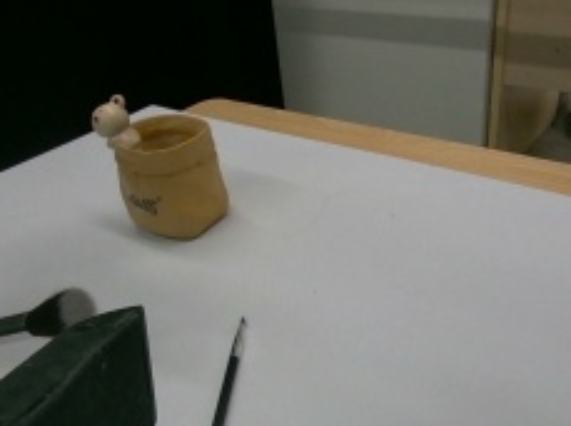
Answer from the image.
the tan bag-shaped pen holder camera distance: 40.6 cm
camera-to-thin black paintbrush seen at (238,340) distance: 32.9 cm
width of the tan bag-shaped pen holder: 7.6 cm
